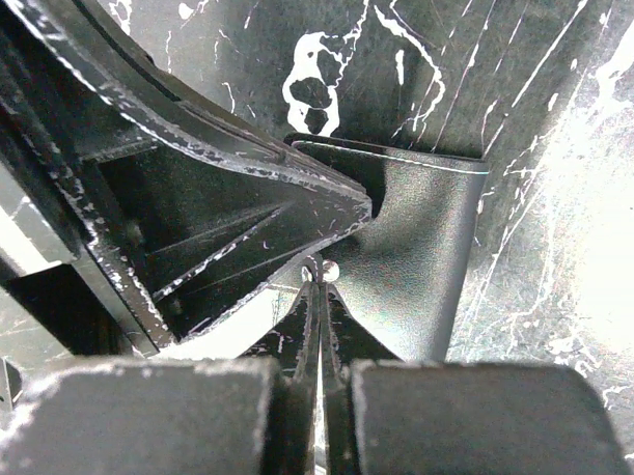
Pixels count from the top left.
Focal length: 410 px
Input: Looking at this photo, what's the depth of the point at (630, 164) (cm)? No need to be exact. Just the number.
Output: 13
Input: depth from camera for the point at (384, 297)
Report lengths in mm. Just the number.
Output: 169
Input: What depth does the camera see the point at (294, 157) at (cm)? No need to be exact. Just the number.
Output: 12
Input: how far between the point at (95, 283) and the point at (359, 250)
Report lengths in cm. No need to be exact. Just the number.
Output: 10
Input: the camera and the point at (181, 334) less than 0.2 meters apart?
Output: Yes
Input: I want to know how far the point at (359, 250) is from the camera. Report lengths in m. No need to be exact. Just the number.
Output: 0.17
